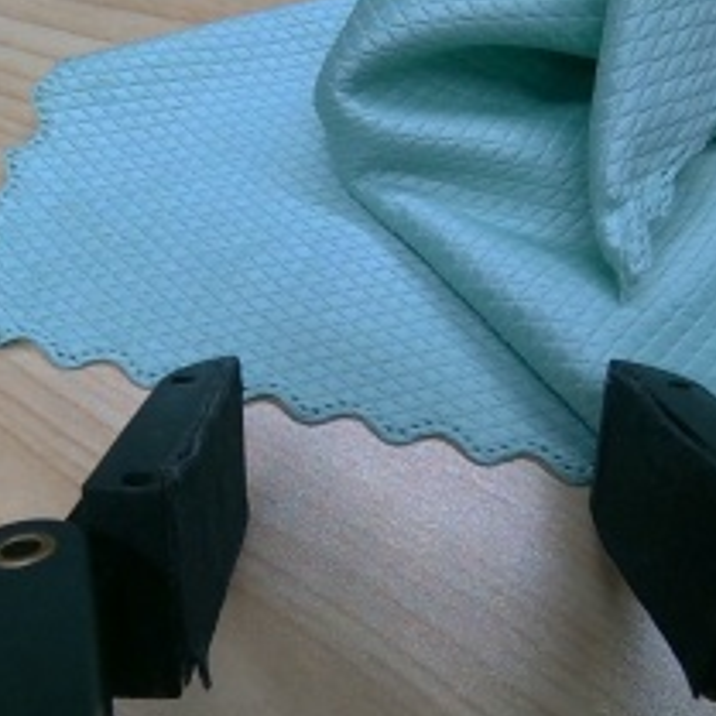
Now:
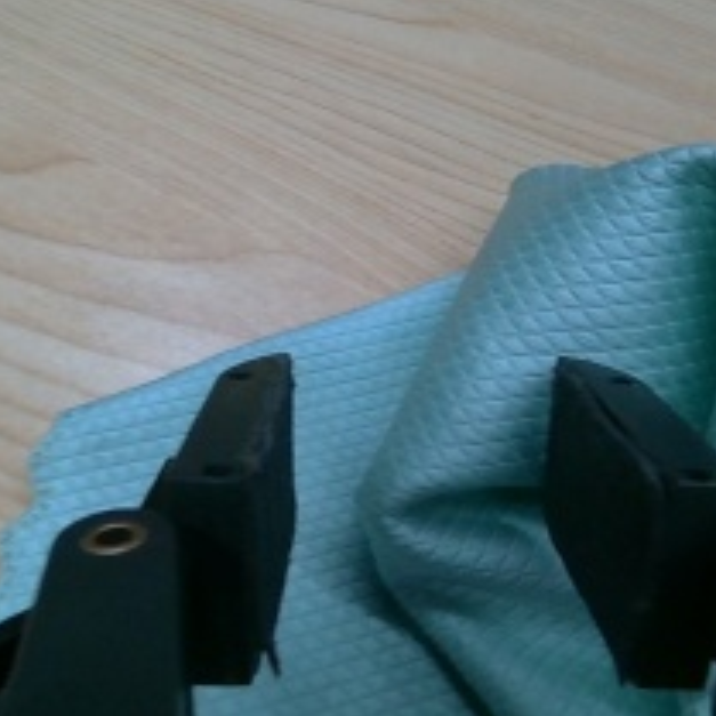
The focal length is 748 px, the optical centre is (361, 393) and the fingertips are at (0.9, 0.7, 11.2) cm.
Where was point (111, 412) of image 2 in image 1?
[108, 59]
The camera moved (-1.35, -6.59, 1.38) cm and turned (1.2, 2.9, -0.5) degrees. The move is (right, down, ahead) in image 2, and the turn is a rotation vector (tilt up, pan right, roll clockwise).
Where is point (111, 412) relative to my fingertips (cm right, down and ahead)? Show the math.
In image 1: (108, 59)
Lens distortion: small
Corrected for the turn = (108, 59) rotated by (-1.2, -2.9, 0.5) degrees = (71, 69)
Shift in y = 69 - 412 = -343 px
Pixels from centre = 69 - 393 = -324 px
Depth = (focal length * move down - pixels from centre * move ahead) / shift = (748 * (-6.59) - (-324) * 1.38) / (-343) = (-4929.32 - (-447.12)) / (-343) = -4482.2 / (-343) = 13.1 cm
Right of the camera = (x - centre x) * depth / focal length = (111 - 361) * 13.1 / 748 = -4.4 cm
Down from the camera = (y - centre y) * depth / focal length = (412 - 393) * 13.1 / 748 = 0.3 cm
Offset = (right, down, depth) - fingertips = (-4.4, 0.3, 13.1) - (0.9, 0.7, 11.2) = (-5.3, -0.4, 1.9) cm
Is that point where the fingertips would close? no
